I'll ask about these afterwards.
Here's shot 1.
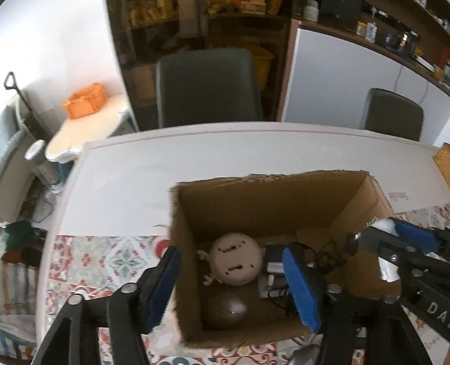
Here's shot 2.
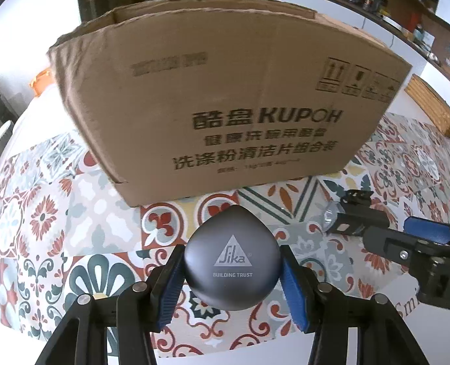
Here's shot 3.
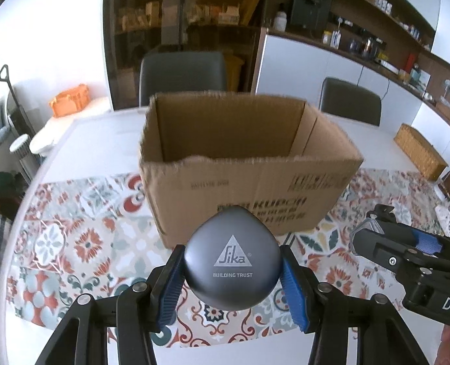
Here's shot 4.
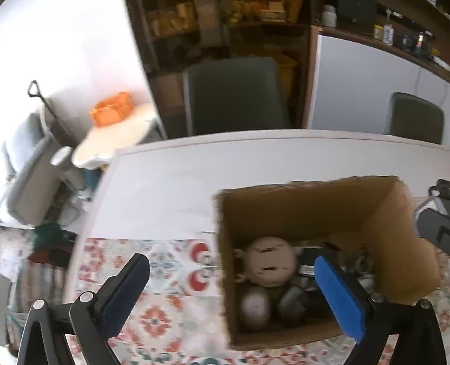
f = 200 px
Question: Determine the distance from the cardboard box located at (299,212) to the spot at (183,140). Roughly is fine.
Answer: roughly 38 centimetres

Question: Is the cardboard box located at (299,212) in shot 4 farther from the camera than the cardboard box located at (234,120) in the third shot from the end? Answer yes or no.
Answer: yes

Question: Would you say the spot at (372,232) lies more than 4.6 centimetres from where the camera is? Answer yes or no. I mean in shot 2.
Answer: yes

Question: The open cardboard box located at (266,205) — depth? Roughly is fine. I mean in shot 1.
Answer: roughly 23 centimetres

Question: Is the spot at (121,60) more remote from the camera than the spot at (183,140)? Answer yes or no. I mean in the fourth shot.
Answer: yes

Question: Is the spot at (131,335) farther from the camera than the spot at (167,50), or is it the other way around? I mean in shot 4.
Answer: the spot at (167,50)

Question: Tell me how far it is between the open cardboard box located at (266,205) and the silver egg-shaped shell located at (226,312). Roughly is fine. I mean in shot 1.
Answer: roughly 16 centimetres

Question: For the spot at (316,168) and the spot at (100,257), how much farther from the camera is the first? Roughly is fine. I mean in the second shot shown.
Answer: roughly 4 centimetres

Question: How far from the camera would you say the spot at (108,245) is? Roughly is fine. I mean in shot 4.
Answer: roughly 34 centimetres

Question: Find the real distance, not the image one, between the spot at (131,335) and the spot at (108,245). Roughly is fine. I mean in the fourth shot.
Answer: roughly 18 centimetres

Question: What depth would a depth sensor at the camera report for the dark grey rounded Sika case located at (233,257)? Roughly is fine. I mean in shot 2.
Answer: roughly 9 centimetres

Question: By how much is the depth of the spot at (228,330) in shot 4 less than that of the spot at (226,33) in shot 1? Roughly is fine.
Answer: 67 centimetres

